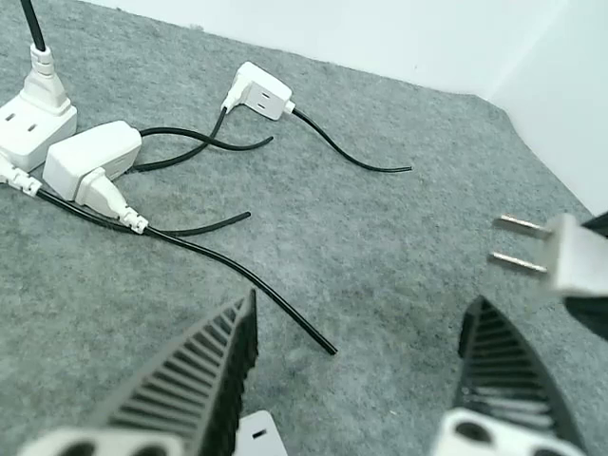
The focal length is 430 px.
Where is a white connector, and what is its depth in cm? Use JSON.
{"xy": [39, 118], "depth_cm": 23.8}
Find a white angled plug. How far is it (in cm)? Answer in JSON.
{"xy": [256, 89], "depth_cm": 36.9}
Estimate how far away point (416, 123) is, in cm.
53.3
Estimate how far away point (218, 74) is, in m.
0.399
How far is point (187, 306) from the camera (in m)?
0.226
